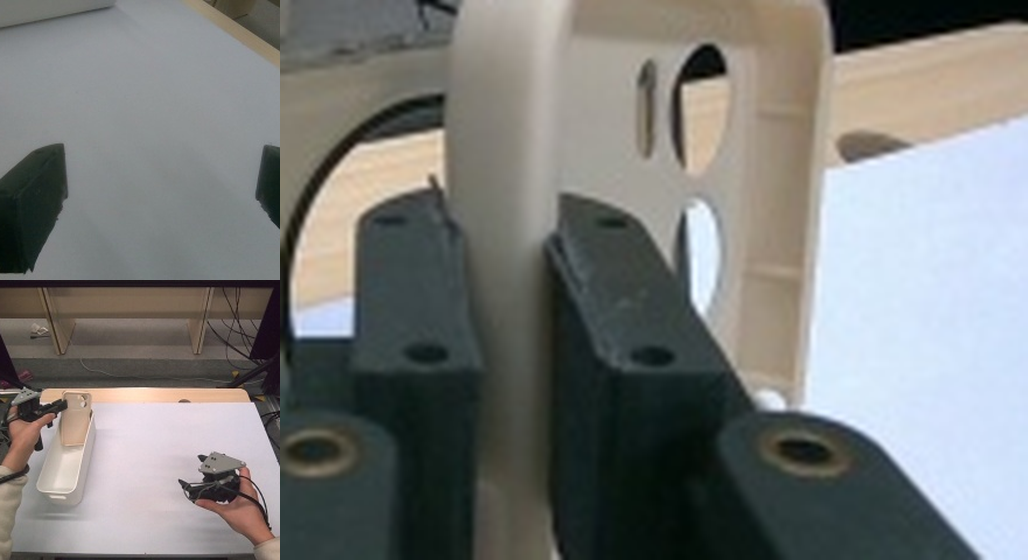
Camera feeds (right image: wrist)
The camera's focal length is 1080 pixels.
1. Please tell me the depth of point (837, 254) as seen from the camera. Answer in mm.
About 414 millimetres.
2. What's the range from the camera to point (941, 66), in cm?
About 62 centimetres.
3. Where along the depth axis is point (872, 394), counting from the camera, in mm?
About 359 millimetres.
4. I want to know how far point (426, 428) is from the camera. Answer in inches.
About 3 inches.
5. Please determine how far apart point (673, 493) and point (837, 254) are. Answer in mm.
About 339 millimetres.
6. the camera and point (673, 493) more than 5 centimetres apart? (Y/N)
Y.
